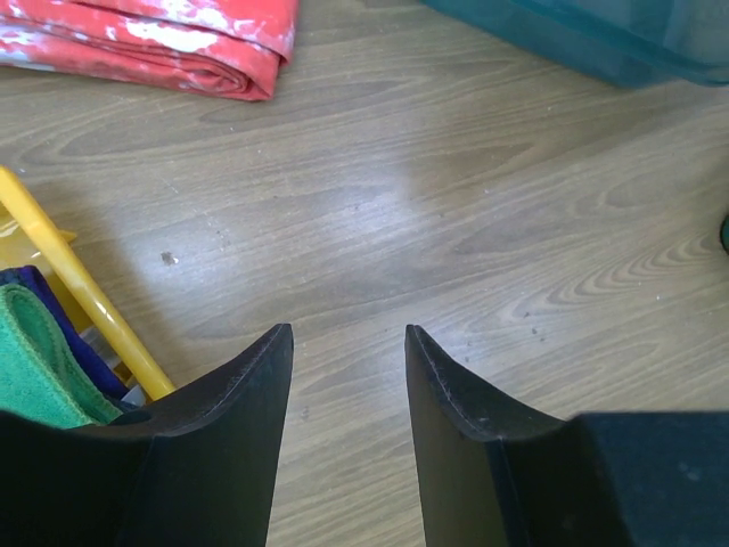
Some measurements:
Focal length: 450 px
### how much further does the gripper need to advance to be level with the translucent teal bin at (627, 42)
Roughly 0.247 meters.

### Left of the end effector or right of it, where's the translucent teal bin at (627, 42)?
Right.

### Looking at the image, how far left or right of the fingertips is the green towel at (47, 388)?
0.123 meters left.

